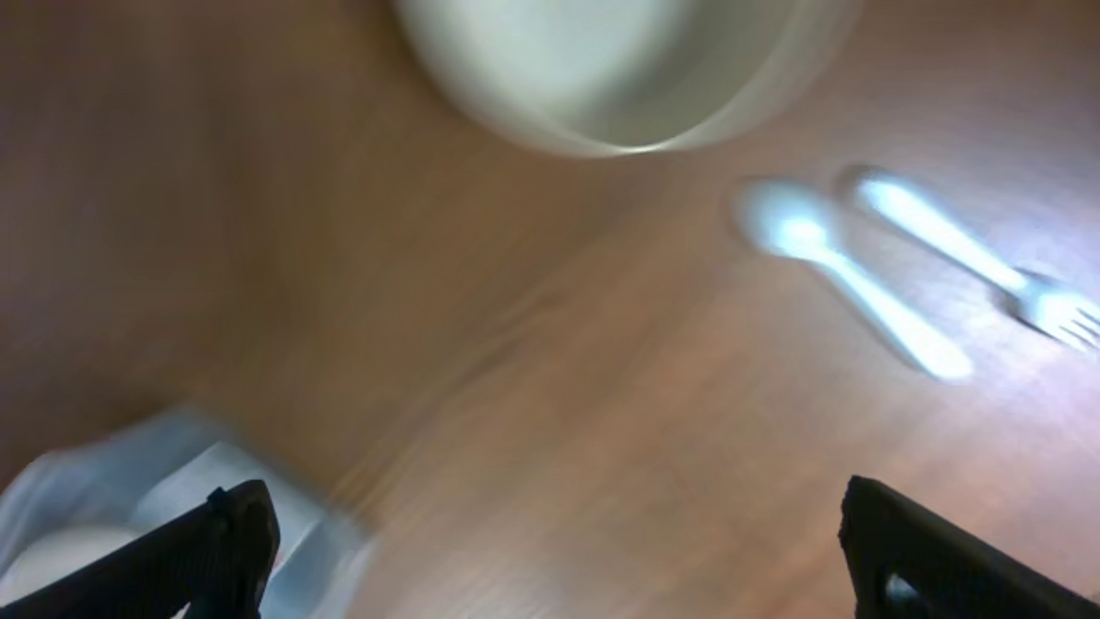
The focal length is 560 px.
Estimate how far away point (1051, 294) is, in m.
0.291
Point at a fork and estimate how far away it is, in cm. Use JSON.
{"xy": [1052, 308], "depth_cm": 29.1}
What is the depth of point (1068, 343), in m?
0.299
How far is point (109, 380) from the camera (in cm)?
37.0
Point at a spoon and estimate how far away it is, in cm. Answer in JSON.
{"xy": [784, 214], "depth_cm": 29.5}
